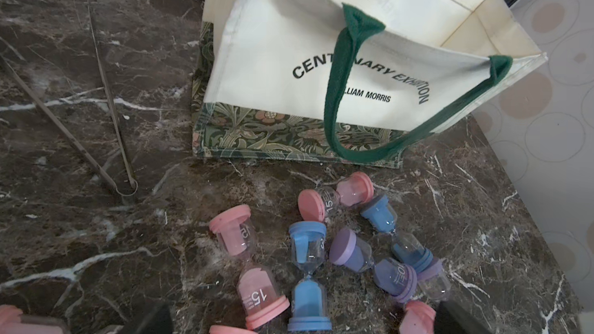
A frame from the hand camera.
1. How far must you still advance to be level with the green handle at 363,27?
0.140 metres.
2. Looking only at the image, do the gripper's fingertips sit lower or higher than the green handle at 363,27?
Lower.
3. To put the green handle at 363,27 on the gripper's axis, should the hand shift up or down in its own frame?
Up.
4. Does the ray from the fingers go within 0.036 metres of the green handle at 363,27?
no
